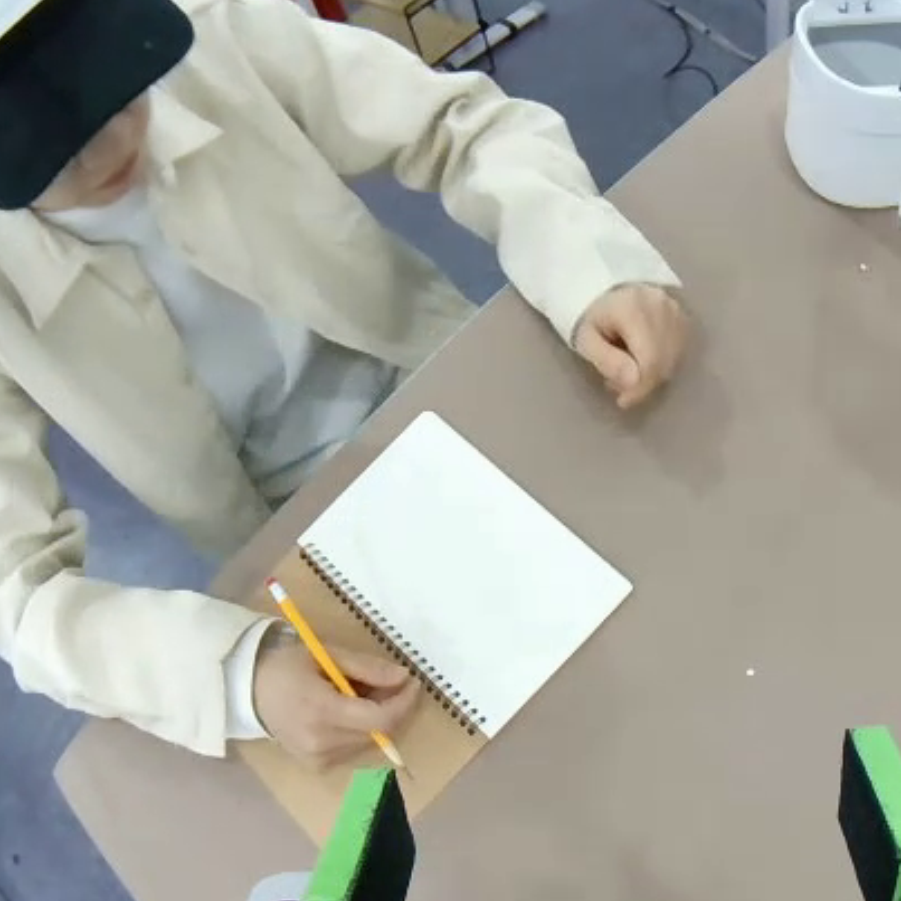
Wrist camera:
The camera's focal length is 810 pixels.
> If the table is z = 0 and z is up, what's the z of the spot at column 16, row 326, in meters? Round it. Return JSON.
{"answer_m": 0.19}
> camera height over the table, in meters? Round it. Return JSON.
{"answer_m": 0.53}
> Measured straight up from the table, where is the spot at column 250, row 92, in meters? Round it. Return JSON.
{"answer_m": 0.19}
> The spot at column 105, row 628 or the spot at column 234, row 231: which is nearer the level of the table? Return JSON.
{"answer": "spot at column 105, row 628"}
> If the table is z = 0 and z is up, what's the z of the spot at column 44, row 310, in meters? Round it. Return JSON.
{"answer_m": 0.19}
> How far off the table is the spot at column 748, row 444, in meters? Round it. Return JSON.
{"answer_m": 0.00}
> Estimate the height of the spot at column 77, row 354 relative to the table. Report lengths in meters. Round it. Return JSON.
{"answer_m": 0.15}
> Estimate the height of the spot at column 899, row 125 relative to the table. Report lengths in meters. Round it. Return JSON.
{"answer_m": 0.10}
